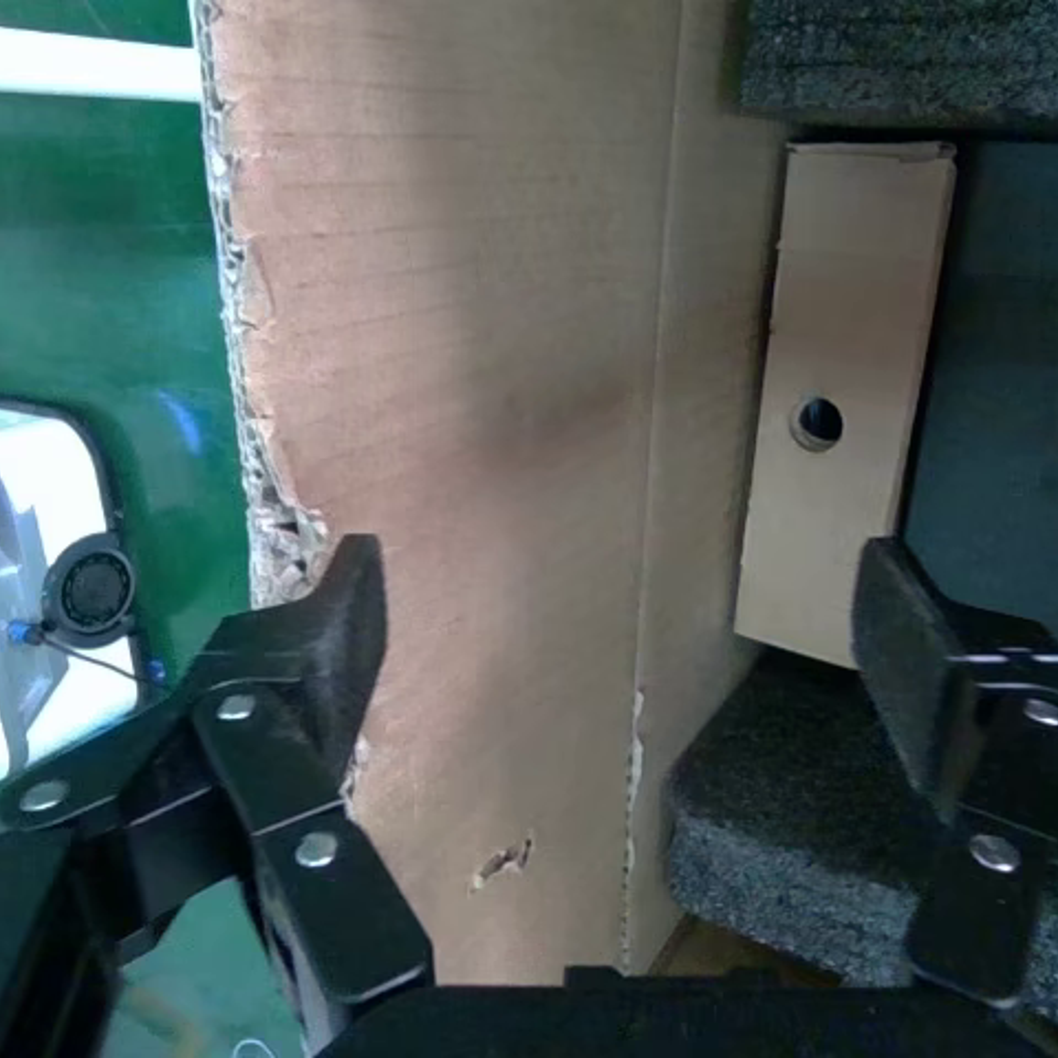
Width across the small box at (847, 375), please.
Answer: In reality, the small box at (847, 375) is 5.3 centimeters wide.
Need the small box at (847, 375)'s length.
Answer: At full length, the small box at (847, 375) measures close to 18.0 centimeters.
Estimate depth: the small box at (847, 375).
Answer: Seen from the camera, the small box at (847, 375) lies at a depth of 31.6 centimeters.
